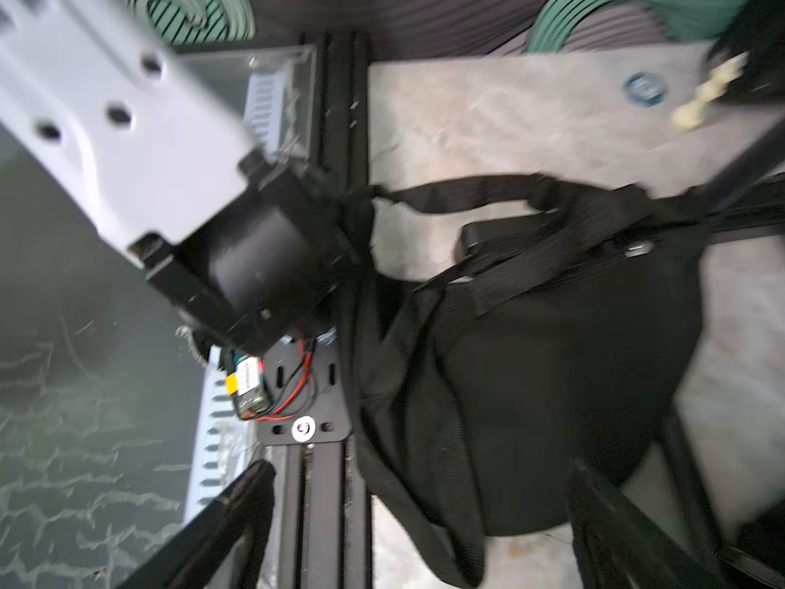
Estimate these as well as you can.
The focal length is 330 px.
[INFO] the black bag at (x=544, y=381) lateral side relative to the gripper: Right
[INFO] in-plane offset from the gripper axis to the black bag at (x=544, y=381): 9.5 cm right and 7.5 cm down
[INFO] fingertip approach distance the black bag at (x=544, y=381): 12.6 cm
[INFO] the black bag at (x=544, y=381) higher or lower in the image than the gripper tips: Higher
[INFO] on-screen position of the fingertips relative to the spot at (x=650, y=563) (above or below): Above
